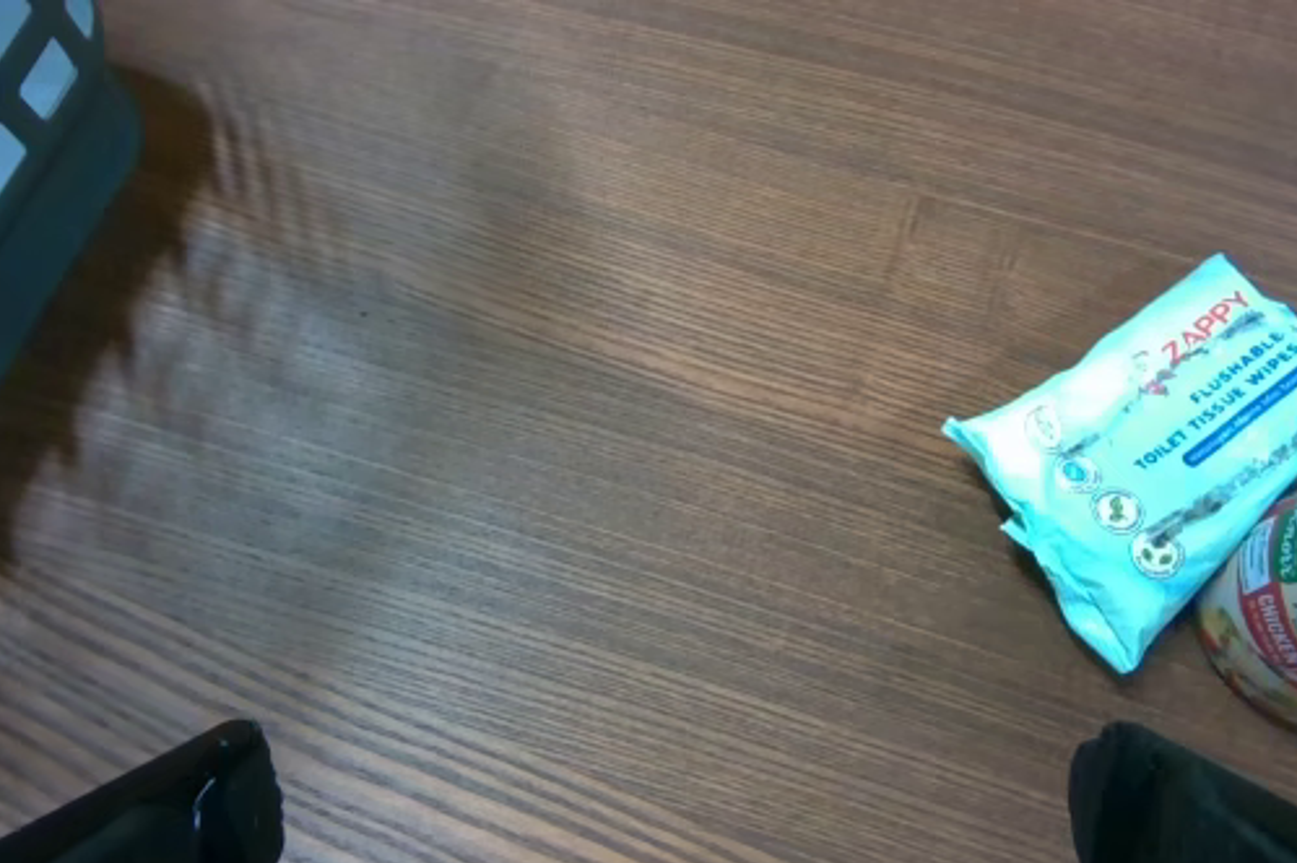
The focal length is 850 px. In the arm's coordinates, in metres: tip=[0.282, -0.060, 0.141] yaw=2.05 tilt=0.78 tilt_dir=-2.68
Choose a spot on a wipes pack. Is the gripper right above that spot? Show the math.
Wipes pack: at (1220, 401)
Going straight down, the gripper lands at: (672, 761)
Error right in the image ≈ 0.158 m
Error up in the image ≈ 0.100 m
Image right, in the arm's axes = (cos(yaw), sin(yaw)) = (cos(2.05), sin(2.05)) = (-0.461, 0.887)
Image up, in the arm's axes = (-sin(yaw), cos(yaw)) = (-0.887, -0.461)
Move = error right × image right + error up × image up = 0.158 × (-0.461, 0.887) + 0.100 × (-0.887, -0.461) = (-0.162, 0.094) m
New position = tip + move = (0.282, -0.060) + (-0.162, 0.094) = (0.120, 0.034) m
Distance to move = √((-0.162)² + 0.094²) = 0.187 m
Lined up (within 0.02 m)? 0.187 ≥ 0.02, so no
